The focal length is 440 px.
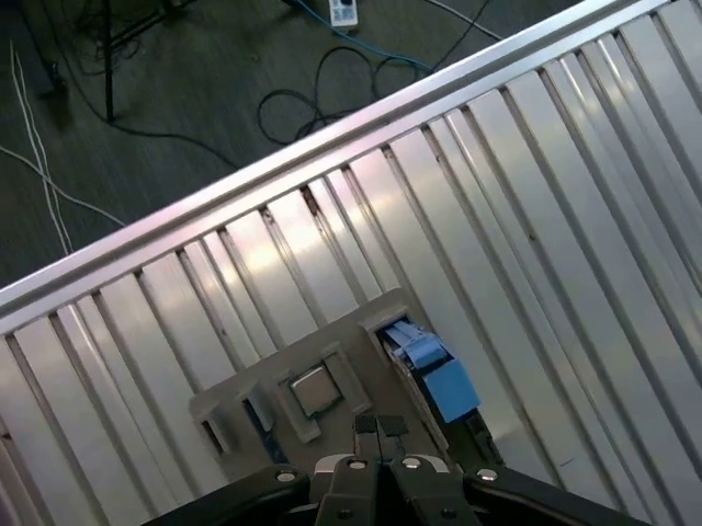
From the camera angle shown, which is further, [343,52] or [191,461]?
[343,52]

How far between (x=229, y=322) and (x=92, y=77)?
3.875 ft

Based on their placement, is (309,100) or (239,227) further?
(309,100)

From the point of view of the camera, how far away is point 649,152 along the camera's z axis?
392 millimetres

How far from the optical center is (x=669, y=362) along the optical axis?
0.385m

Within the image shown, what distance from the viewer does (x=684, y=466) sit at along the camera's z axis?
381 millimetres

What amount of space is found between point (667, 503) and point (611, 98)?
36.6 centimetres

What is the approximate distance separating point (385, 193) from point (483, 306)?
131 millimetres

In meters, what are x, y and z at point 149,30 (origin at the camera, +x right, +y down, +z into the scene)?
(-0.558, -0.668, 1.208)

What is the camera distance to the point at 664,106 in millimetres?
394

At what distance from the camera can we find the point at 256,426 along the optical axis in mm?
337

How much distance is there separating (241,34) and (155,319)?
1.110 meters

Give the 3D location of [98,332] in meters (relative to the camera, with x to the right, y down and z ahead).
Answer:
(-0.214, 0.055, 0.368)

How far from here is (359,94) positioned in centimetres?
123.7

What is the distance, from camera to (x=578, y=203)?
1.273 feet

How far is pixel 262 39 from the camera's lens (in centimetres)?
122.1

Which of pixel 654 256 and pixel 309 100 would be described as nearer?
pixel 654 256

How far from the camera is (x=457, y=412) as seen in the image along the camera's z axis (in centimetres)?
21.7

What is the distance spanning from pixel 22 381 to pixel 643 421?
540 mm

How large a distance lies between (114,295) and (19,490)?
18.0cm

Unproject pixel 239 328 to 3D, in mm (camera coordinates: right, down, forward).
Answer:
(-93, 52, 373)
